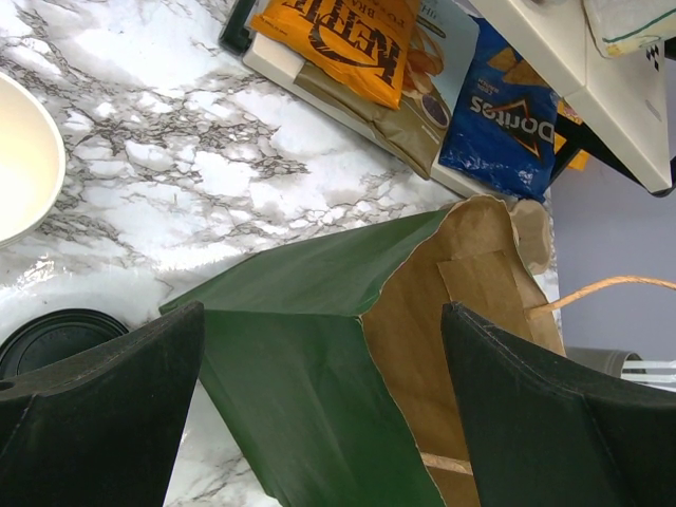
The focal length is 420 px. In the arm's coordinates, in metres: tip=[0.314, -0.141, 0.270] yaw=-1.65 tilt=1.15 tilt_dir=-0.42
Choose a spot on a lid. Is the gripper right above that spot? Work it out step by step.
Lid: pixel (59, 335)
Going straight down, the gripper lands at: (151, 319)
Offset right in the image ~ -0.065 m
Offset up in the image ~ -0.012 m
Image right, in the arm's axes = (cos(yaw), sin(yaw)) = (cos(-1.65), sin(-1.65)) = (-0.079, -0.997)
Image up, in the arm's axes = (-sin(yaw), cos(yaw)) = (0.997, -0.079)
Move = offset right * image right + offset up * image up = -0.065 * (-0.079, -0.997) + (-0.012) * (0.997, -0.079) = (-0.007, 0.066) m
Goal = tip + move = (0.314, -0.141) + (-0.007, 0.066) = (0.307, -0.075) m
Distance to move = sqrt((-0.007)**2 + 0.066**2) = 0.066 m
Lined up (within 0.02 m)? 0.066 >= 0.02, so no
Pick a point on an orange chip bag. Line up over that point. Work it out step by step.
Orange chip bag: pixel (355, 39)
Going straight down, the gripper lands at: (151, 319)
Offset right in the image ~ 0.152 m
Offset up in the image ~ 0.282 m
Image right, in the arm's axes = (cos(yaw), sin(yaw)) = (cos(-1.65), sin(-1.65)) = (-0.079, -0.997)
Image up, in the arm's axes = (-sin(yaw), cos(yaw)) = (0.997, -0.079)
Move = offset right * image right + offset up * image up = 0.152 * (-0.079, -0.997) + 0.282 * (0.997, -0.079) = (0.269, -0.174) m
Goal = tip + move = (0.314, -0.141) + (0.269, -0.174) = (0.583, -0.315) m
Distance to move = sqrt(0.269**2 + (-0.174)**2) = 0.320 m
Lined up before moving (within 0.02 m)? 0.320 >= 0.02, so no
